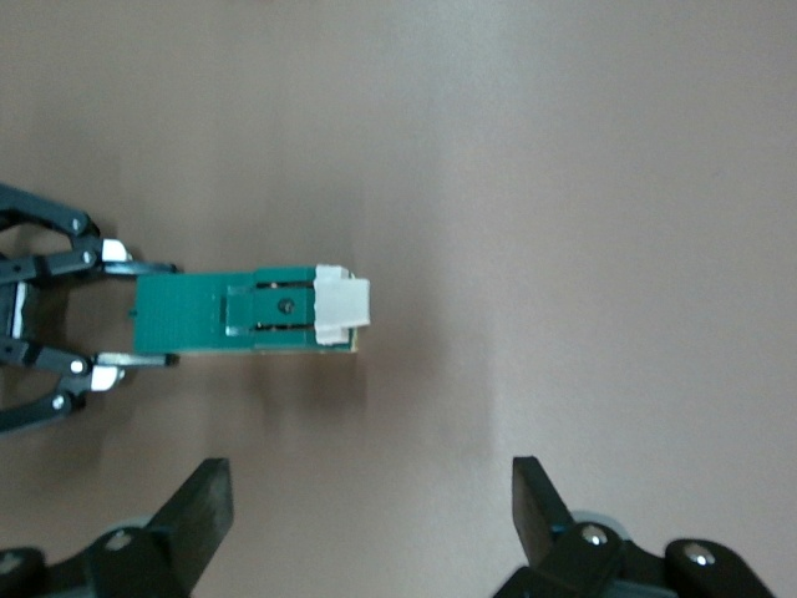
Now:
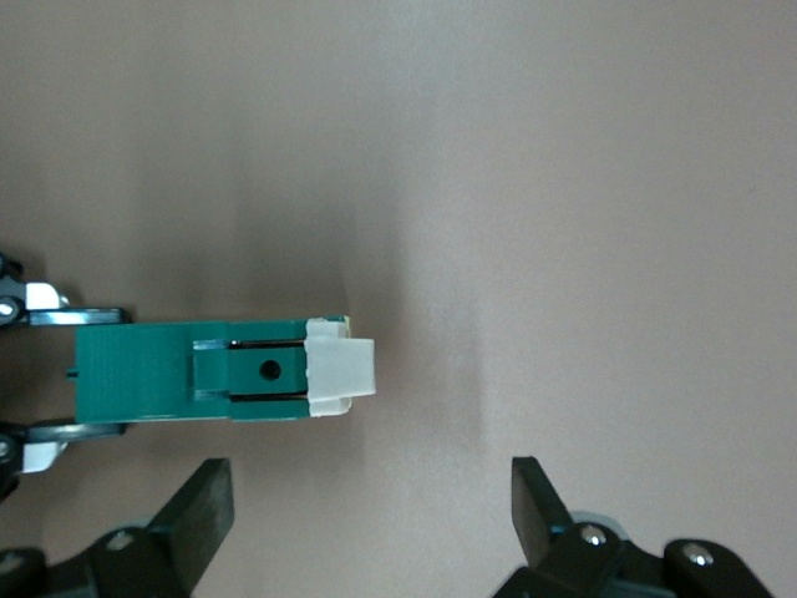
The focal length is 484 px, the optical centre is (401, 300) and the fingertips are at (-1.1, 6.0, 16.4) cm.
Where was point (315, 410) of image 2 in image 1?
[320, 337]
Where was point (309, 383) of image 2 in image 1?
[316, 314]
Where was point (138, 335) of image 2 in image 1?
[185, 282]
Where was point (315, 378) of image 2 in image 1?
[321, 310]
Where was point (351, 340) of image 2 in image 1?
[351, 281]
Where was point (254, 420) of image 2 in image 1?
[273, 349]
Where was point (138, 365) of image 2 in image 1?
[183, 305]
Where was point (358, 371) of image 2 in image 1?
[355, 305]
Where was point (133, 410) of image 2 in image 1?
[178, 342]
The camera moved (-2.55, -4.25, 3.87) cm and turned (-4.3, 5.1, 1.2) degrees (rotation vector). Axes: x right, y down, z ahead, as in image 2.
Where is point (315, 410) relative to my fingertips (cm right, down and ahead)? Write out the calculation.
Match in image 1: (320, 337)
Lens distortion: small
Corrected for the turn = (320, 337) rotated by (4.3, -5.1, -1.2) degrees = (276, 303)
Parallax in y = 303 - 410 = -107 px
Pixels from centre = 303 - 300 = 3 px
Depth = (focal length * move down - pixels from centre * move ahead) / parallax = (484 * (-4.25) - 3 * 3.87) / (-107) = (-2057 - 11.61) / (-107) = -2068.61 / (-107) = 19.3 cm
Right of the camera = (x - centre x) * depth / focal length = (315 - 401) * 19.3 / 484 = -3.4 cm
Down from the camera = (y - centre y) * depth / focal length = (410 - 300) * 19.3 / 484 = 4.4 cm
Offset = (right, down, depth) - fingertips = (-3.4, 4.4, 19.3) - (-1.1, 6.0, 16.4) = (-2.3, -1.6, 2.9) cm
Is that point where the fingertips would close? no
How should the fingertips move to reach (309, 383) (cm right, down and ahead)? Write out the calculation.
Match in image 1: (316, 314)
Lens distortion: small
Corrected for the turn = (316, 314) rotated by (4.3, -5.1, -1.2) degrees = (271, 280)
Parallax in y = 280 - 383 = -103 px
Pixels from centre = 280 - 300 = -20 px
Depth = (focal length * move down - pixels from centre * move ahead) / parallax = (484 * (-4.25) - (-20) * 3.87) / (-103) = (-2057 - (-77.4)) / (-103) = -1979.6 / (-103) = 19.2 cm
Right of the camera = (x - centre x) * depth / focal length = (309 - 401) * 19.2 / 484 = -3.6 cm
Down from the camera = (y - centre y) * depth / focal length = (383 - 300) * 19.2 / 484 = 3.3 cm
Offset = (right, down, depth) - fingertips = (-3.6, 3.3, 19.2) - (-1.1, 6.0, 16.4) = (-2.5, -2.7, 2.8) cm
Is that point where the fingertips would close? no
